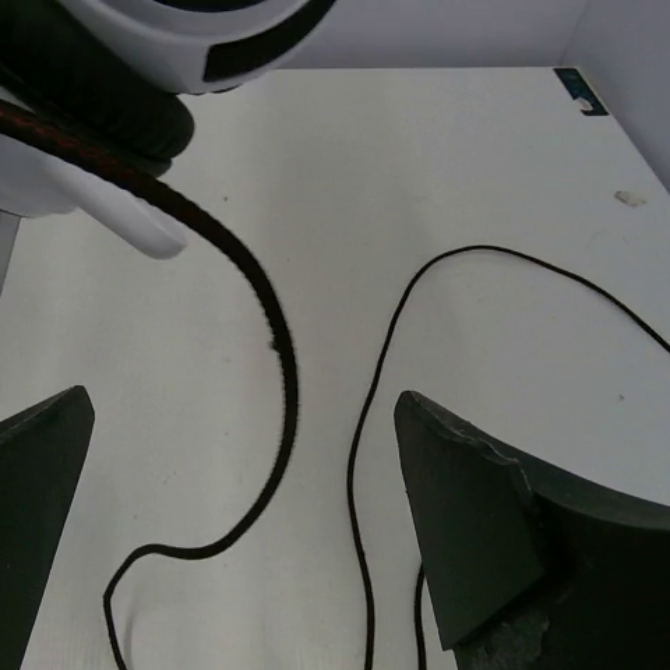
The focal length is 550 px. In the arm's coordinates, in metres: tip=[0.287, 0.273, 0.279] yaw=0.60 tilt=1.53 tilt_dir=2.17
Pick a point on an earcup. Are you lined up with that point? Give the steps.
Earcup: pixel (31, 45)
Spot straight below the gripper: (228, 603)
Offset right in the image ≈ -0.044 m
Offset up in the image ≈ 0.033 m
Image right, in the arm's axes = (cos(yaw), sin(yaw)) = (cos(0.60), sin(0.60)) = (0.825, 0.565)
Image up, in the arm's axes = (-sin(yaw), cos(yaw)) = (-0.565, 0.825)
Move = offset right × image right + offset up × image up = -0.044 × (0.825, 0.565) + 0.033 × (-0.565, 0.825) = (-0.055, 0.002) m
Target = tip + move = (0.287, 0.273) + (-0.055, 0.002) = (0.232, 0.275) m
Distance to move = √((-0.055)² + 0.002²) = 0.055 m
Lined up (within 0.02 m)? 0.055 ≥ 0.02, so no
